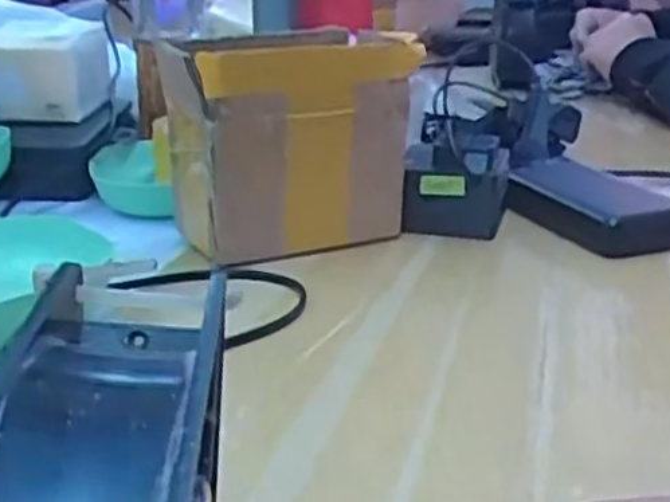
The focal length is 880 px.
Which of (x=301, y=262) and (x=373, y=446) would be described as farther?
(x=301, y=262)

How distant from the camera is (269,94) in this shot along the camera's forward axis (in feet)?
1.579

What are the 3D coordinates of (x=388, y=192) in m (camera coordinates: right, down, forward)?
(0.034, -0.036, 0.552)

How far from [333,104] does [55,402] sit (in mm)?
371

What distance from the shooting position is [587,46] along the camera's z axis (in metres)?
0.999

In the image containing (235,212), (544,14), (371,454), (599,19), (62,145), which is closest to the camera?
(371,454)

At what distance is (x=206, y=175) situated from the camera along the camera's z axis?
1.628ft

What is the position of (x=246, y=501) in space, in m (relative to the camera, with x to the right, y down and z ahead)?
(-0.032, 0.091, 0.320)

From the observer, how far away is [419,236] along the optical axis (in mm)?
570

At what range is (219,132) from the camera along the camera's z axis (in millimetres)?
485

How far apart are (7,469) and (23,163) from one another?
536mm

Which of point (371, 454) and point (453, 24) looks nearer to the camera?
point (371, 454)

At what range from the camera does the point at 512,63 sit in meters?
1.046

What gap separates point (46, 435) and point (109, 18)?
2.587ft

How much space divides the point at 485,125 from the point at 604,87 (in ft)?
1.202

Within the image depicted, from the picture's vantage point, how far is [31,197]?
64.5cm

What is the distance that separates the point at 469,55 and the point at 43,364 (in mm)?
1082

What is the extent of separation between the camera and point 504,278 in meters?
0.523

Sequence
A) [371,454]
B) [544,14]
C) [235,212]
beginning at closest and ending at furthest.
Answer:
[371,454] < [235,212] < [544,14]

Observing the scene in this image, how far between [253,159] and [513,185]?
20.5 centimetres

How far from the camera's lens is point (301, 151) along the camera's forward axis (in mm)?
515

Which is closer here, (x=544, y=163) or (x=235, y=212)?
(x=235, y=212)

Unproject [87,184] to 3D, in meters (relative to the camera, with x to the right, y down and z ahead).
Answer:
(-0.178, -0.048, 0.638)
